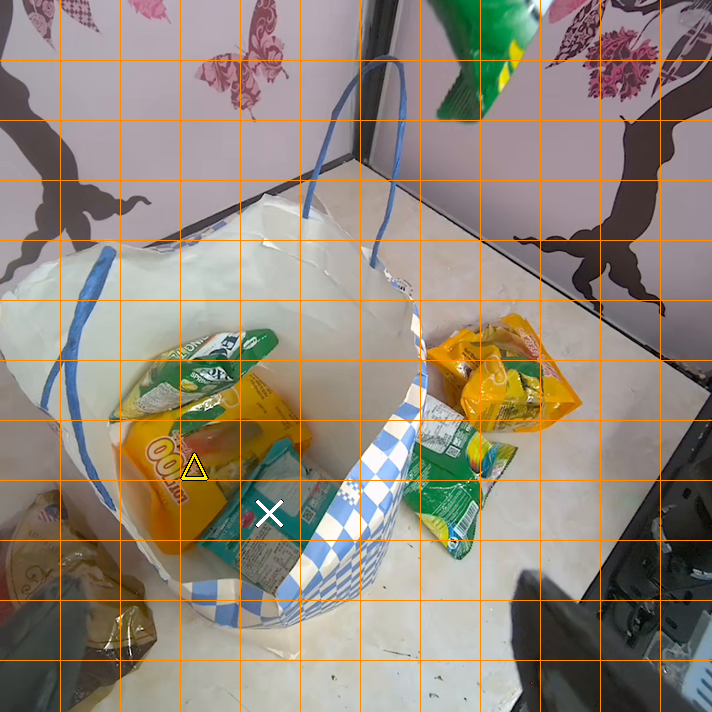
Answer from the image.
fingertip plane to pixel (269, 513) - 27 cm
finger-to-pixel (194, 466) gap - 38 cm
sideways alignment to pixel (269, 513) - 2 cm left
